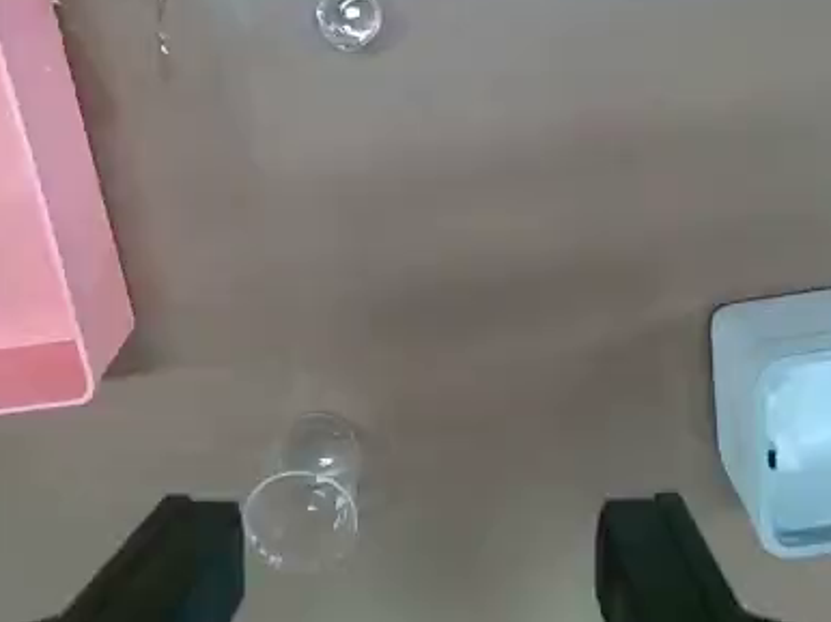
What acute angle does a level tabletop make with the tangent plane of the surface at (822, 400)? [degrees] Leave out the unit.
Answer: 4
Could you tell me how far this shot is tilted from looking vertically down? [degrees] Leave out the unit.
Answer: 21
